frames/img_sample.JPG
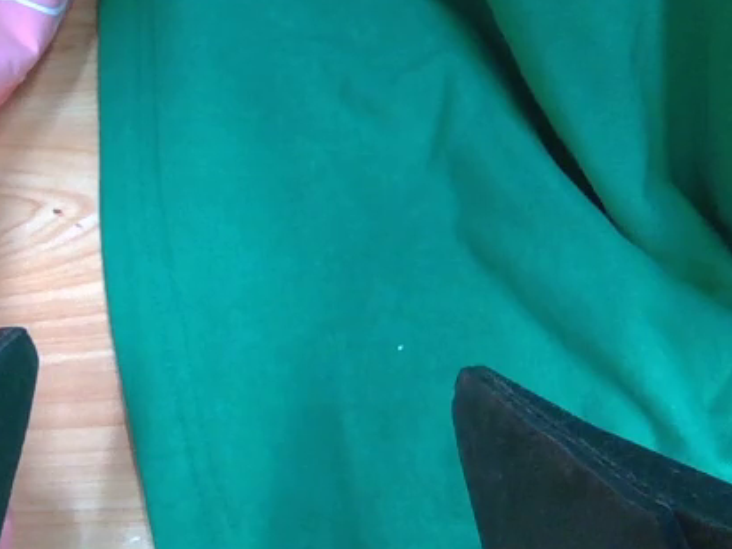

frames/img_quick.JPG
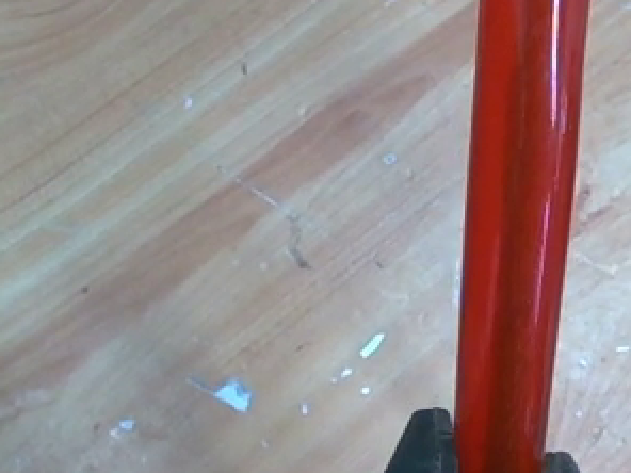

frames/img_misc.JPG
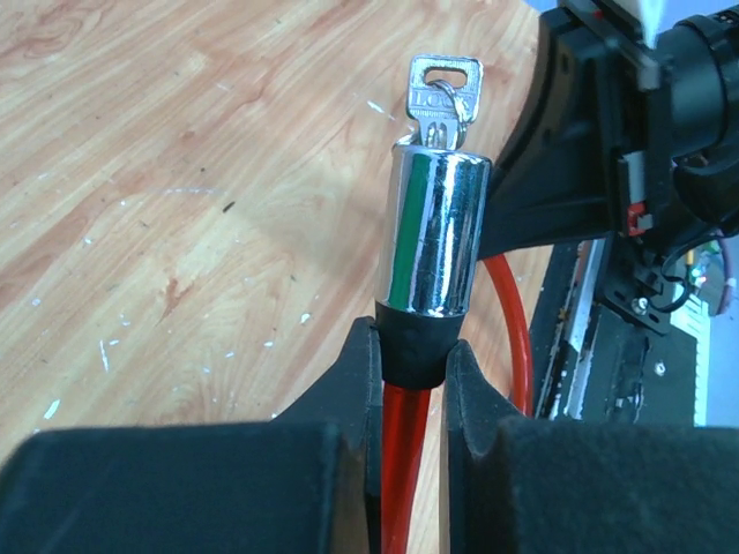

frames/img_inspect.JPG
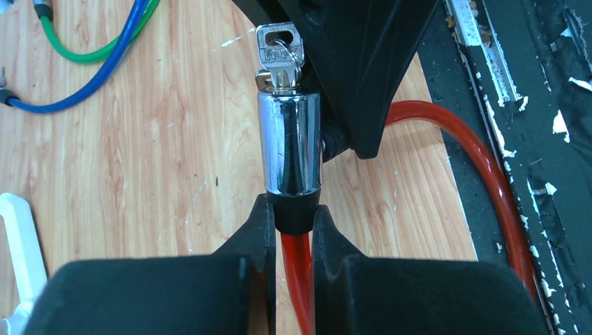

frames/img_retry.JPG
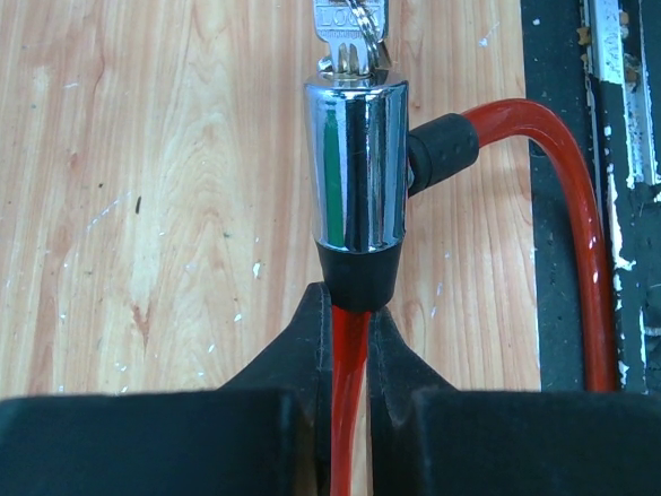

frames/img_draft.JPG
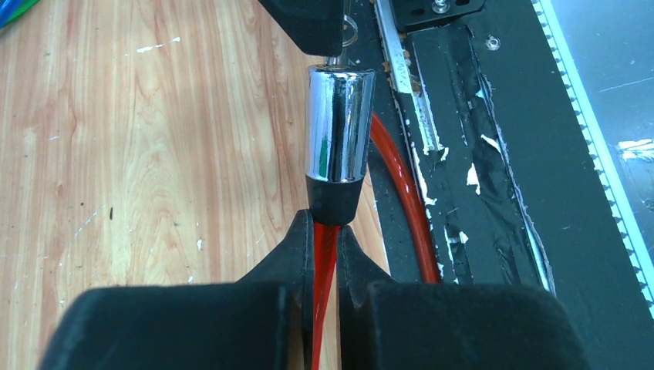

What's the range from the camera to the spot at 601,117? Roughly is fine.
23 centimetres
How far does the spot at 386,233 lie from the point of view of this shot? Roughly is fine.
24 centimetres
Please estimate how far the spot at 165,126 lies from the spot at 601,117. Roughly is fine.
33 centimetres
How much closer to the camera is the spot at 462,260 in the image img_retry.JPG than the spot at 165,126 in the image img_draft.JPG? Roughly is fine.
5 centimetres
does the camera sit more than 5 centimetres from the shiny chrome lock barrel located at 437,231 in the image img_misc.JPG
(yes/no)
Yes
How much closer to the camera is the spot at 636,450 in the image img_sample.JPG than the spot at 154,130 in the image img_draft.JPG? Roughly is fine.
18 centimetres
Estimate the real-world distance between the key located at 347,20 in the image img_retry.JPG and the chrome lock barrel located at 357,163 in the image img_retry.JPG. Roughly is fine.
3 centimetres
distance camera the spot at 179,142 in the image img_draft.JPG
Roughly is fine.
27 centimetres
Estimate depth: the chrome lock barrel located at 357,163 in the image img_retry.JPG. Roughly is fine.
11 centimetres
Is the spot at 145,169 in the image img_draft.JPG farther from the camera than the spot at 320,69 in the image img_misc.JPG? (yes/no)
No
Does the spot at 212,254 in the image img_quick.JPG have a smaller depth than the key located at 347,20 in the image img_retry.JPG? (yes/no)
No
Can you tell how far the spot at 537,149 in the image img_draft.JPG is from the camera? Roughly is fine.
23 centimetres
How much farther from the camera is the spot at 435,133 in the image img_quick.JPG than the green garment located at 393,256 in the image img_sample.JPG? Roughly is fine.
4 centimetres
